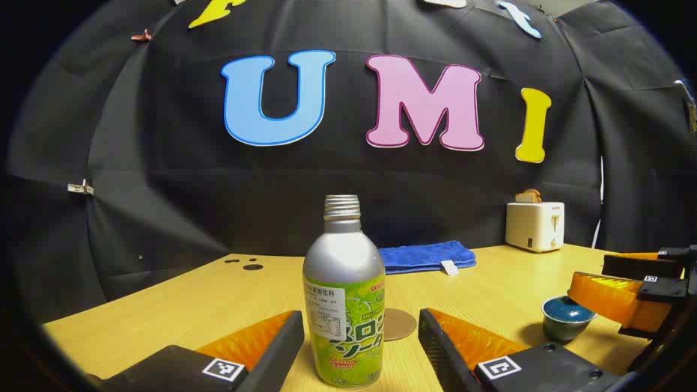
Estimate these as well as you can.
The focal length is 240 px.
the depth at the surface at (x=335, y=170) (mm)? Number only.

631

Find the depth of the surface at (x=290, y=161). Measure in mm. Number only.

617

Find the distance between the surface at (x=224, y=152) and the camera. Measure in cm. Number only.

59.8

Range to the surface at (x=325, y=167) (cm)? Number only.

62.7

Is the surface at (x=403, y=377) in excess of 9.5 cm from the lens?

Yes.

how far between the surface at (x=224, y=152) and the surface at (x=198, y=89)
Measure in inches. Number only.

10.2

